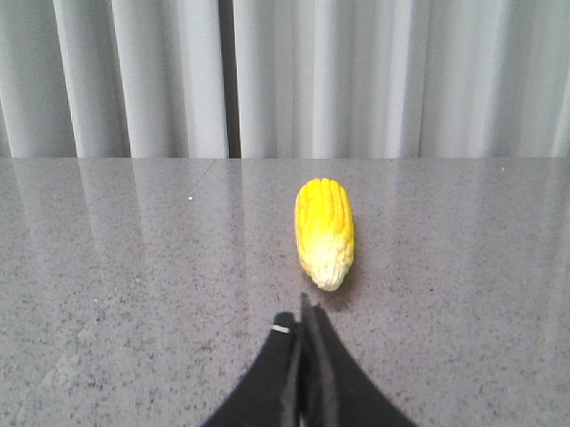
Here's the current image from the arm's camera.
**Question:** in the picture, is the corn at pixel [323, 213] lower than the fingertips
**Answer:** No.

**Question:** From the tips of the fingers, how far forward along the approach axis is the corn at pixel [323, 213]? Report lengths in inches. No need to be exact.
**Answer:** 10 inches more.

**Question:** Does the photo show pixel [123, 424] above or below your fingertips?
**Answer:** Pixel [123, 424] appears below the fingertips in the photo.

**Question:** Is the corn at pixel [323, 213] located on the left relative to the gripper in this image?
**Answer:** no

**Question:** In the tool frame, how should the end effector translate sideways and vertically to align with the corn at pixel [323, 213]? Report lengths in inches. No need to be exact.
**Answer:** Shift 1 inch right and 2 inches down.

